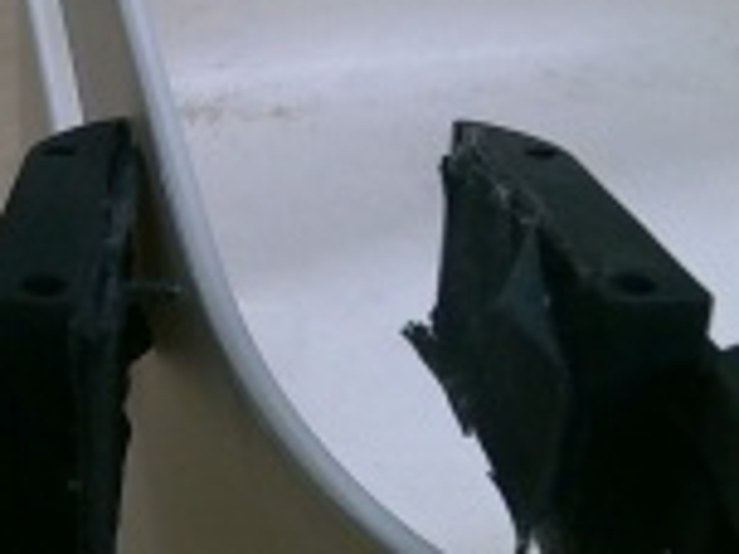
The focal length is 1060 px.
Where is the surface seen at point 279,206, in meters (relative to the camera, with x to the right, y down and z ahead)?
(-0.022, -0.017, 0.256)

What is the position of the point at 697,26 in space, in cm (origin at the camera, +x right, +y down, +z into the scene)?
(9.4, -7.4, 32.0)

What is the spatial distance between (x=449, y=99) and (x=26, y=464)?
225mm

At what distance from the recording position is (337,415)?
23.4cm

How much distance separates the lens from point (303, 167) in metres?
0.26

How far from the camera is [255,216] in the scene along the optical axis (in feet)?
0.83

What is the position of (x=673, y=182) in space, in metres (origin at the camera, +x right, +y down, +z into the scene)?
(0.079, -0.026, 0.295)

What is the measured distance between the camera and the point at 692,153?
30.1cm

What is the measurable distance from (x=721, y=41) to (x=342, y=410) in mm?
170

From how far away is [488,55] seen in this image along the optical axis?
298 mm

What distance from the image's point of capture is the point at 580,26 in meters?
0.31

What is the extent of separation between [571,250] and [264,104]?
196 millimetres

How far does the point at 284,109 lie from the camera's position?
0.890ft

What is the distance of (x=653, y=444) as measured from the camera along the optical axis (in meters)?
0.08

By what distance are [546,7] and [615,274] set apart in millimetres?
236

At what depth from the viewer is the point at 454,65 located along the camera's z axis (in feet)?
0.96
